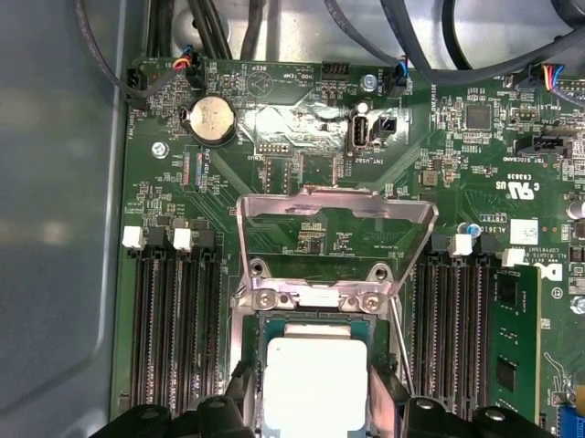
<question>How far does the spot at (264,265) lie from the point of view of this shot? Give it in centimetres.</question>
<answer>About 16.3 cm</answer>
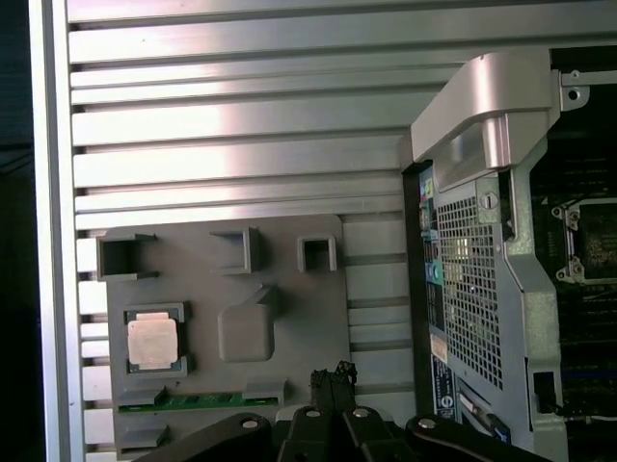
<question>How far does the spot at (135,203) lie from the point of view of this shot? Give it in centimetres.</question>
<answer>About 35.8 cm</answer>
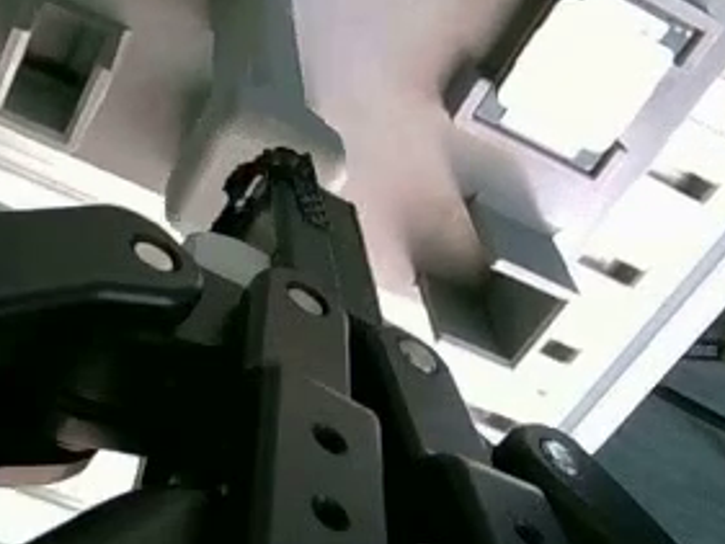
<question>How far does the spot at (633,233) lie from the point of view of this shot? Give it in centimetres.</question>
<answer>About 38.6 cm</answer>
